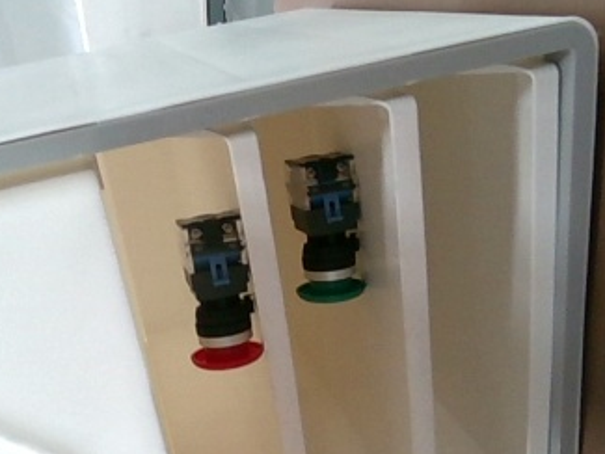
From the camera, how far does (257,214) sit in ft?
0.99

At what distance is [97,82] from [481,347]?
25.2cm

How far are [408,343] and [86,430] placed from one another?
9.29 inches

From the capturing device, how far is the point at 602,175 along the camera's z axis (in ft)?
1.12

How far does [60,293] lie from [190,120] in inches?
4.40

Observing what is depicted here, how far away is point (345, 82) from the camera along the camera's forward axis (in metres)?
0.29

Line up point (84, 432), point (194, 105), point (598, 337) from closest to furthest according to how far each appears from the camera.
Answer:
1. point (84, 432)
2. point (194, 105)
3. point (598, 337)

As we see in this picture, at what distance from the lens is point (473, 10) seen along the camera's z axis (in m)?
0.42

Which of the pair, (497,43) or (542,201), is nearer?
(497,43)

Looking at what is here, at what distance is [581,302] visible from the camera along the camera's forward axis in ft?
1.18

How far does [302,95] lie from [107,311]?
0.14m

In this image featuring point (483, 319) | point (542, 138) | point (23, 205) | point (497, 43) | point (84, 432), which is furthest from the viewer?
point (483, 319)

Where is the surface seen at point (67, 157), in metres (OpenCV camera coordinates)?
(-0.087, -0.026, 0.263)

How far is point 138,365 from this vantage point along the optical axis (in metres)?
0.15

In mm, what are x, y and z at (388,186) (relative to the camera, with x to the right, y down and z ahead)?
(38, -17, 333)

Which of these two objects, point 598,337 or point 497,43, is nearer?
point 497,43

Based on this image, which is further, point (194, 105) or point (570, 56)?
point (570, 56)

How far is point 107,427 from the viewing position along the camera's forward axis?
0.13 m

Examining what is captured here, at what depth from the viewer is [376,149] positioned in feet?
1.14

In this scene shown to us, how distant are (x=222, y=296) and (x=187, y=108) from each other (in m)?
0.12

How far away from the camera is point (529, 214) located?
0.35 metres

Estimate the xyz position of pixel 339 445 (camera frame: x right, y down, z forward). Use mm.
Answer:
(23, 140, 457)

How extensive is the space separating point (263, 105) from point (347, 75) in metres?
0.04
